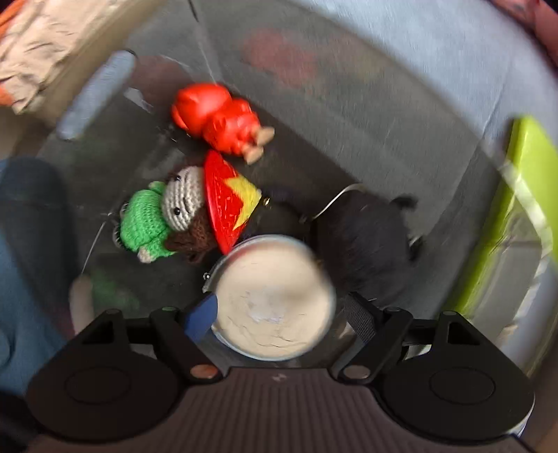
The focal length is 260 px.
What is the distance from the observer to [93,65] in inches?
10.35

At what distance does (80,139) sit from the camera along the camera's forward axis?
0.853 feet

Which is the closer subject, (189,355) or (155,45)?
(189,355)

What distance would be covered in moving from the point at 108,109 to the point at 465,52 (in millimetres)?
541

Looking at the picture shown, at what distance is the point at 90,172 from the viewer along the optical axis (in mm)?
257

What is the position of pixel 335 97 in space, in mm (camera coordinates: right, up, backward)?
(60, 160, -259)

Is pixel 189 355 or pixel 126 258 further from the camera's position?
pixel 126 258

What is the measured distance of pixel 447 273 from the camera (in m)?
0.234

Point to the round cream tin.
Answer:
(274, 299)

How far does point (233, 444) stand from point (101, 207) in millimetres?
309

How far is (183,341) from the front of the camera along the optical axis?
70 millimetres

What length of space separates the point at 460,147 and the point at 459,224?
3.85 inches

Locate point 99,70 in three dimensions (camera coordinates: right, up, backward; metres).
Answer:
(-0.281, 0.260, -0.262)

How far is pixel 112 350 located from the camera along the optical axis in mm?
57

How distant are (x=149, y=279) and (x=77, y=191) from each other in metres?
0.160

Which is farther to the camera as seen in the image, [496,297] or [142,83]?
[142,83]

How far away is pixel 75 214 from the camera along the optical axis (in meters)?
0.254

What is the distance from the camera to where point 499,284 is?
22.4 centimetres
